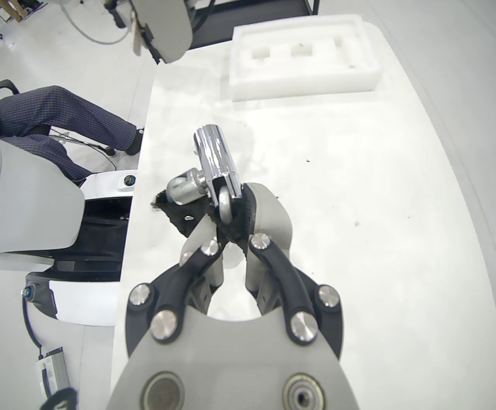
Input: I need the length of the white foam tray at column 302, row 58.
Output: 29.7 centimetres
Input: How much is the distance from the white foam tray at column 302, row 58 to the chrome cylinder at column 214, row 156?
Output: 42.6 centimetres
